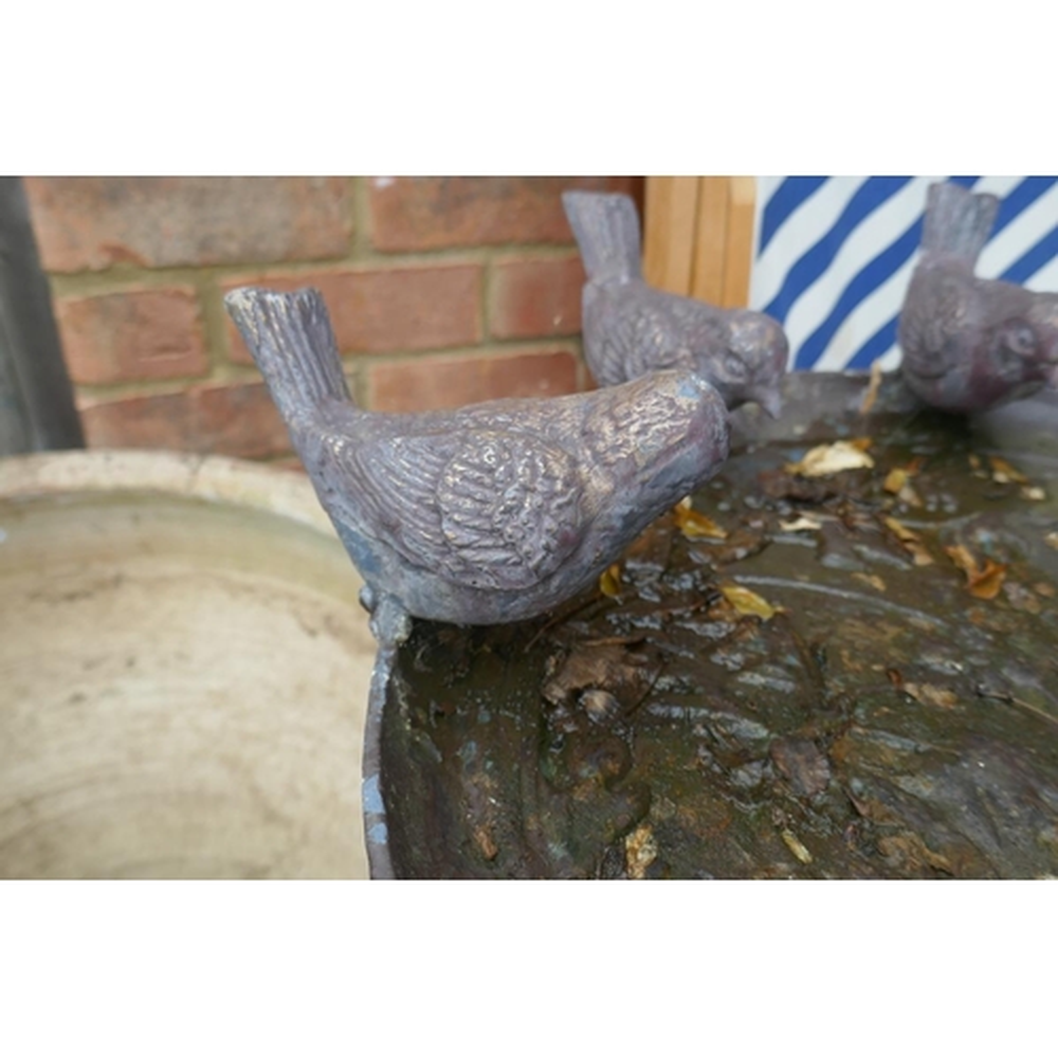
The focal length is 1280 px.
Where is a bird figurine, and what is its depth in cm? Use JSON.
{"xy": [479, 475], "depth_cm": 28.6}
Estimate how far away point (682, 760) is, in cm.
28.6
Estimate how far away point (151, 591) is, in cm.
40.7
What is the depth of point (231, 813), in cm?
42.8
